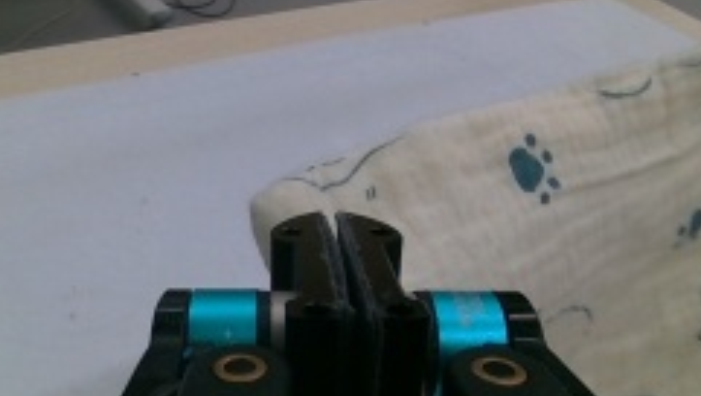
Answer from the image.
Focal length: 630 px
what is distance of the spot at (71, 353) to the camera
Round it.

19 centimeters.

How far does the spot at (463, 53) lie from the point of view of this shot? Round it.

41 centimeters.

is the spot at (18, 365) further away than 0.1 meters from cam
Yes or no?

Yes.

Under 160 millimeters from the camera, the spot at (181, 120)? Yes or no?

No.

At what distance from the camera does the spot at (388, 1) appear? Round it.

47 centimeters.

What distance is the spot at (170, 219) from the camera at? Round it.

25 centimeters.

